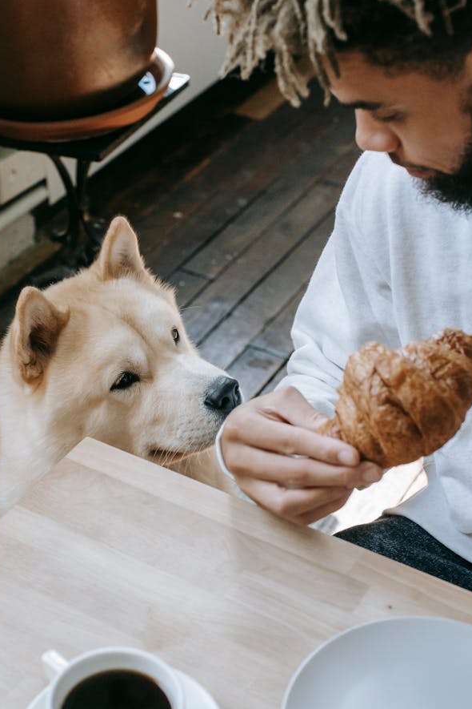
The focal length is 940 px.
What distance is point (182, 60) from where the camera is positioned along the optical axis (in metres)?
3.13

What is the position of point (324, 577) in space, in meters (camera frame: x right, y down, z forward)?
(0.08, 0.21, 0.88)

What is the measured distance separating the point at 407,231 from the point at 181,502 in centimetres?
43

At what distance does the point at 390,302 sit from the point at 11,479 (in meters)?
0.70

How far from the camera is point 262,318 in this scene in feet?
8.38

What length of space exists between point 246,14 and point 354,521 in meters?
1.18

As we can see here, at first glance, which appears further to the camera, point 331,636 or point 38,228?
point 38,228

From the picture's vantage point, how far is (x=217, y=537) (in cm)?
92

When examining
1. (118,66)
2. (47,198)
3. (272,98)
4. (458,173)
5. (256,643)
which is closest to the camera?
(256,643)

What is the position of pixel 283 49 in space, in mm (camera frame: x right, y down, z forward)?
(42, -270, 844)

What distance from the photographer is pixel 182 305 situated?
8.44ft

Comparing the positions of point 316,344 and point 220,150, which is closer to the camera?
point 316,344

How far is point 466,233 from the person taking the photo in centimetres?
106

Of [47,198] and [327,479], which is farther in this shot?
[47,198]

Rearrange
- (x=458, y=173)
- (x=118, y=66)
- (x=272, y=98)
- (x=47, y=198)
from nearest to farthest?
(x=458, y=173)
(x=118, y=66)
(x=47, y=198)
(x=272, y=98)

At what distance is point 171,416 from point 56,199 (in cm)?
159

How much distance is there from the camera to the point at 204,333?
8.19 feet

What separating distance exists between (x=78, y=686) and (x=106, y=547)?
0.23 m

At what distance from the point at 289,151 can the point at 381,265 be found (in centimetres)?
218

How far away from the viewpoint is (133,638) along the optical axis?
2.71ft

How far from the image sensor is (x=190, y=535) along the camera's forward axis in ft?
3.02

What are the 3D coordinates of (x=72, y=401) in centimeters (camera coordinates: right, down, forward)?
(-25, 7, 144)

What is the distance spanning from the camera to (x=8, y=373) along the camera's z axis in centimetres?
152
